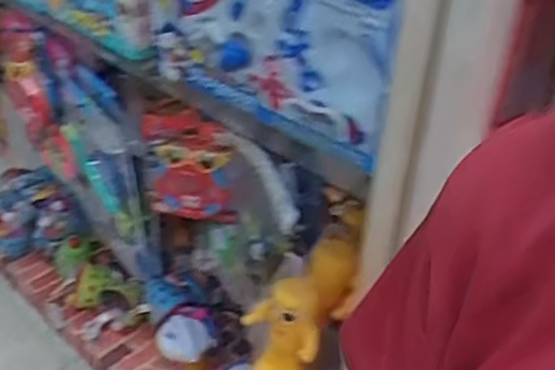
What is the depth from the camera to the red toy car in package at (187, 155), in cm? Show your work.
Opposite edges: (187, 107), (187, 219)
Real span across the view ≈ 20.1 cm
Span in pixels = 219 − 107 = 112 px
Focal length ≈ 700 px
Depth = focal length × real span / span in pixels = 700 × 20.1 / 112 = 125.6 cm
